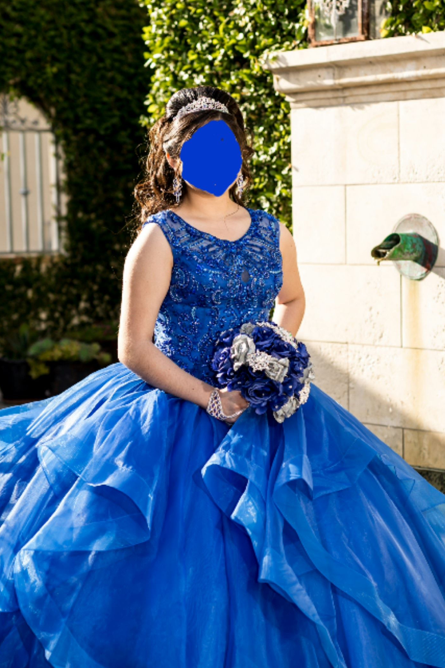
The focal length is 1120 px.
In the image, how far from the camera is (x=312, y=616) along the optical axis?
246 cm

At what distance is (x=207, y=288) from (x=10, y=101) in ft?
20.2

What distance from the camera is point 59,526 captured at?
8.59ft

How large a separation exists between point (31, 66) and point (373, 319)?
4784 mm

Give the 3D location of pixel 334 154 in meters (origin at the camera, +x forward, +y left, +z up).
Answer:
(4.64, -0.46, 0.74)

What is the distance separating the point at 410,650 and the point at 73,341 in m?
5.89

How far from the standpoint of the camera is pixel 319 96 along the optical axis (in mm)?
4675

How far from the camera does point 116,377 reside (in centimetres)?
316

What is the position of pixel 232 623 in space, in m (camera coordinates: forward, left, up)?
(2.51, -0.02, -0.65)

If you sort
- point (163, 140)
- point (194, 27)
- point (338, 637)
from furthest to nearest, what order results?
point (194, 27)
point (163, 140)
point (338, 637)

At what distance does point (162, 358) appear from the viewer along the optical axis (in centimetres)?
292

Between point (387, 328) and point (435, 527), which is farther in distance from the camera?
point (387, 328)

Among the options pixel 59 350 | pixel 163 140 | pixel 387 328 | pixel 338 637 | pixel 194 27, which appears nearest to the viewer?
pixel 338 637

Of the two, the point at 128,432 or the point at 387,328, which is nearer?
the point at 128,432

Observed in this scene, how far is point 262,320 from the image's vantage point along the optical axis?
10.0 ft

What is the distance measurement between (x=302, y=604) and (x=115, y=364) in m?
1.03

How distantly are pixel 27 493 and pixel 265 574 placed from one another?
71 cm

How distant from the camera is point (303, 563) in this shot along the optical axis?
2577mm

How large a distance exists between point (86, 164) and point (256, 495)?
6588 mm

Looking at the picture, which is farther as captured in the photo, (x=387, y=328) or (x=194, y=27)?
(x=194, y=27)

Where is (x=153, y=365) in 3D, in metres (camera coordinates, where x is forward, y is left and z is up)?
(2.90, 0.18, -0.08)

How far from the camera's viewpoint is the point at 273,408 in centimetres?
282

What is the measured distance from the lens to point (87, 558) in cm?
258
